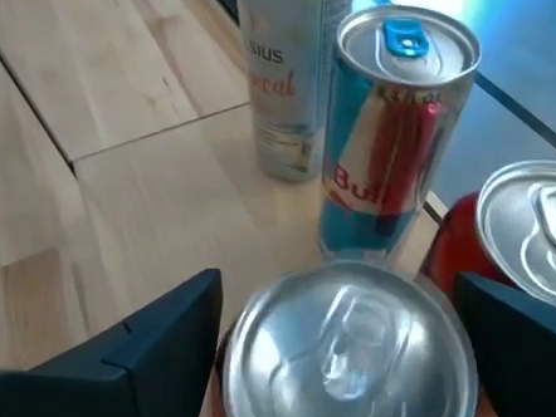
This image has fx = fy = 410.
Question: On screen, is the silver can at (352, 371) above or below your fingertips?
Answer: In the photo, the silver can at (352, 371) is below the fingertips.

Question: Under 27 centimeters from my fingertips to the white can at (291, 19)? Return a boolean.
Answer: True

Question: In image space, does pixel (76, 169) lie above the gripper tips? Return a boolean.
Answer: True.

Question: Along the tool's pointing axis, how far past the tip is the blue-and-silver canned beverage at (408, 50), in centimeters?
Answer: Estimated 6.0 centimeters.

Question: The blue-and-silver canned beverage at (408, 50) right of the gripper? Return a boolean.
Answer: True

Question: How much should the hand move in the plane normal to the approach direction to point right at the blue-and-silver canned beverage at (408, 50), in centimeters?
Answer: Go 2.5 centimeters to the right and 6.0 centimeters up.

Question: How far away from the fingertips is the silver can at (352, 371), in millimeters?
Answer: 26 millimeters in a straight line.

